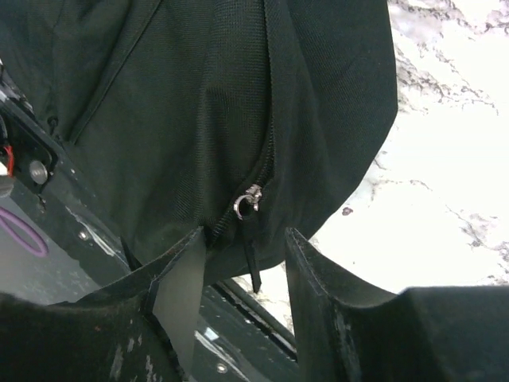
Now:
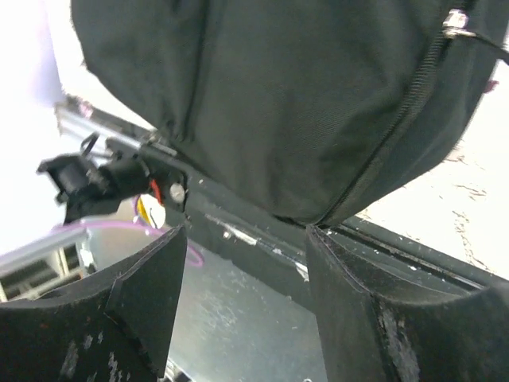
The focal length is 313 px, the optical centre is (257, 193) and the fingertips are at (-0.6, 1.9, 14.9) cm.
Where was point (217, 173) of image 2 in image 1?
[94, 189]
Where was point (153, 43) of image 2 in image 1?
[49, 38]
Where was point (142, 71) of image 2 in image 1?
[32, 54]
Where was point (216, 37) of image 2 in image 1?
[123, 63]
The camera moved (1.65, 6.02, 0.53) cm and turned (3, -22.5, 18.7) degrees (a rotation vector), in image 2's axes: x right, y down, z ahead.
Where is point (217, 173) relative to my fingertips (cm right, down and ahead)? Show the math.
Match in image 1: (94, 189)
Lens distortion: small
Without the rotation = (94, 189) rotated by (-3, 22.5, -18.7) degrees = (236, 233)
Disparity in y = 233 - 173 = 60 px
Pixels from centre = 233 - 193 = 40 px
Depth = (focal length · move down - pixels from centre · move ahead) / disparity = (313 · 6.02 - 40 · 0.53) / 60 = (1884.26 - 21.2) / 60 = 1863.06 / 60 = 31.1 cm
Right of the camera = (x - centre x) · depth / focal length = (217 - 257) · 31.1 / 313 = -4.0 cm
Down from the camera = (y - centre y) · depth / focal length = (173 - 193) · 31.1 / 313 = -2.0 cm
Offset = (right, down, depth) - fingertips = (-4.0, -2.0, 31.1) - (-0.6, 1.9, 14.9) = (-3.4, -3.9, 16.2) cm
Is that point where the fingertips would close? no
